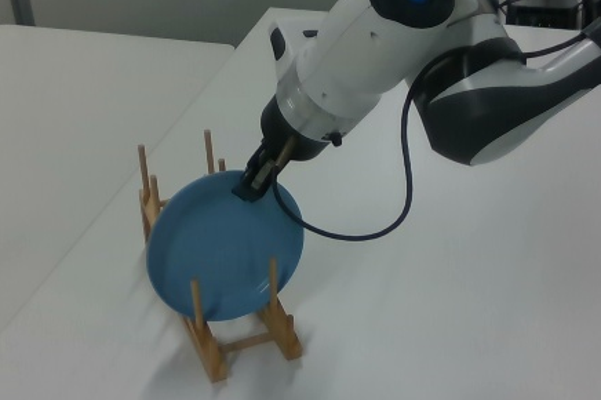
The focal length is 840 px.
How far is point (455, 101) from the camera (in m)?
0.72
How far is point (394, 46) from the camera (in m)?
0.67
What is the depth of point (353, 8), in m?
0.68
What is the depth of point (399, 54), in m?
0.68
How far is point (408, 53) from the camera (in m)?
0.68
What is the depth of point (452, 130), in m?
0.72
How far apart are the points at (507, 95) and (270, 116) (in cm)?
22.9
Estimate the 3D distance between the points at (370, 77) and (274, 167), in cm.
18.1
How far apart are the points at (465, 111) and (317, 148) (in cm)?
16.6
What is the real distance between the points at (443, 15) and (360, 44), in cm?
6.8
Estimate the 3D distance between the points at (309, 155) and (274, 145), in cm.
3.6
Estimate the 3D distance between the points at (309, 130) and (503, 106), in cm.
17.6
